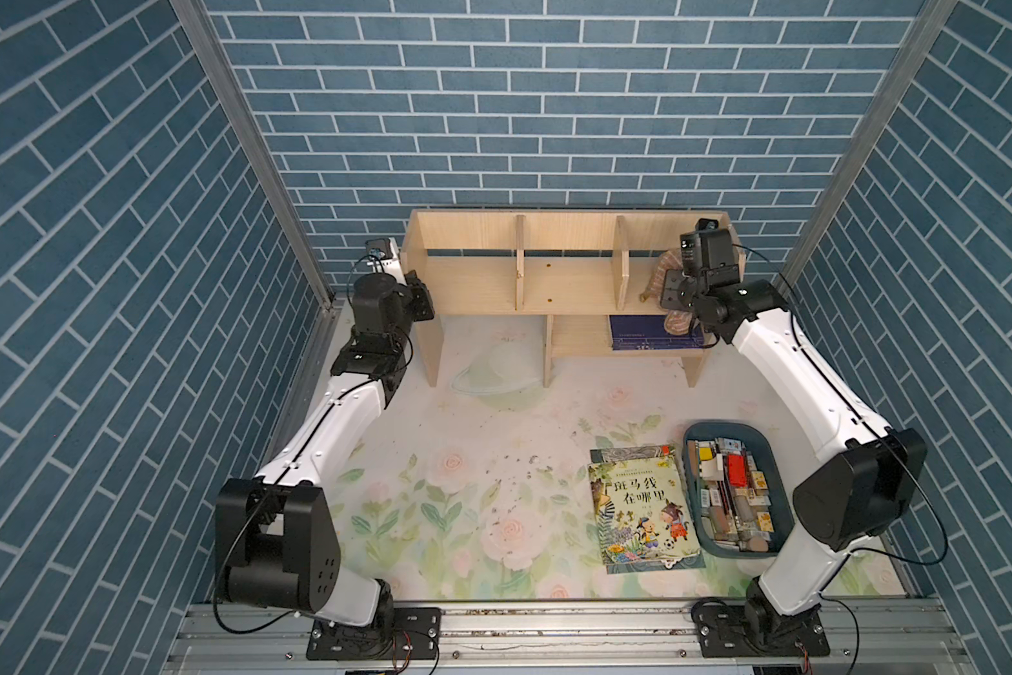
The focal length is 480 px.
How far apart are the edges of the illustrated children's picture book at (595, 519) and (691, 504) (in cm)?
17.8
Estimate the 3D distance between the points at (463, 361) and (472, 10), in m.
0.68
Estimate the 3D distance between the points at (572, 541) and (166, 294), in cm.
77.0
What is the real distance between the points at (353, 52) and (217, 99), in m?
0.26
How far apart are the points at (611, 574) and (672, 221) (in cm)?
63.3
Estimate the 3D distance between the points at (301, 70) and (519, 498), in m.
0.87
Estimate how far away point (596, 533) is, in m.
0.85
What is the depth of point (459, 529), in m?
0.86
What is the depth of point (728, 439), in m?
0.94
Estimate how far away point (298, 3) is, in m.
0.77
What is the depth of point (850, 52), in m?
0.83
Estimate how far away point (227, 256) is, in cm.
87.3
